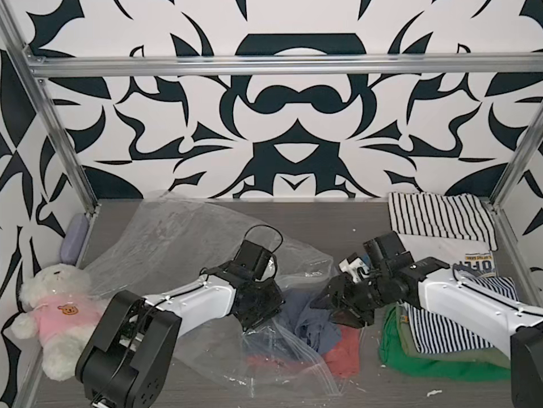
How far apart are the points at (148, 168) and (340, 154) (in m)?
0.52
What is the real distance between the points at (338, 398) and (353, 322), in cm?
17.6
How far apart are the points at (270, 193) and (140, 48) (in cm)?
50.6
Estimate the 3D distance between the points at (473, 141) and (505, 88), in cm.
15.7
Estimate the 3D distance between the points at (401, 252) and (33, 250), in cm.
82.1
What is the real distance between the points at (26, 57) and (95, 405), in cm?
76.9
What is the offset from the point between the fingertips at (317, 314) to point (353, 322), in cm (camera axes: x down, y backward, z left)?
0.6, 5.7, -6.3
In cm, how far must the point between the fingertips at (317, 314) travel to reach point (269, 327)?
10.5
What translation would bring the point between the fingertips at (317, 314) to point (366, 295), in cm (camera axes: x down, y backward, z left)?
-4.9, 9.3, -8.0
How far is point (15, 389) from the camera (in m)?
0.93
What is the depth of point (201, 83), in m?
0.99
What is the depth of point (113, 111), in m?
1.04
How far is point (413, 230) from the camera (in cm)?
115.3
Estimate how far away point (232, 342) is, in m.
0.93
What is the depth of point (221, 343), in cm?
91.9
